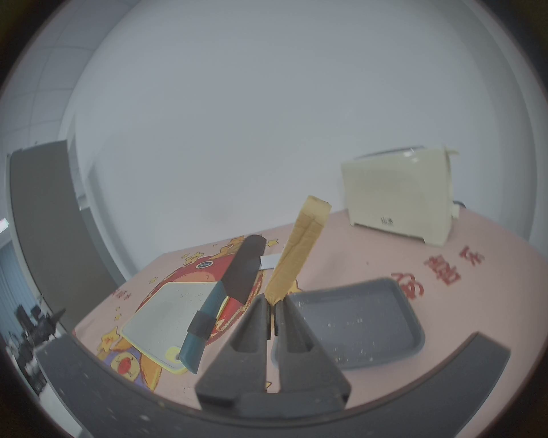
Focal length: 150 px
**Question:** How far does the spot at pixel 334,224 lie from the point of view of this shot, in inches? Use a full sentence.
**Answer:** Measured from the camera, the spot at pixel 334,224 is 15.5 in away.

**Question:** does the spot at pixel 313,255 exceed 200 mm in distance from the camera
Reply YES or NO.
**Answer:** YES

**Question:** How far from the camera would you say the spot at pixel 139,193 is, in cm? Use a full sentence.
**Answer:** The spot at pixel 139,193 lies at roughly 58.3 cm from the camera.

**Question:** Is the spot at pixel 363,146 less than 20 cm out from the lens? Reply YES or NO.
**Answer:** NO

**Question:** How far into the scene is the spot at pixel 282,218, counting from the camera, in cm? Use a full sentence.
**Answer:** The spot at pixel 282,218 has a depth from the camera of 51.0 cm.

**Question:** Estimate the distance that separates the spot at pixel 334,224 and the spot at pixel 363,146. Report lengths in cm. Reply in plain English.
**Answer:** Straight-line distance, the spot at pixel 334,224 to the spot at pixel 363,146: 26.1 cm.

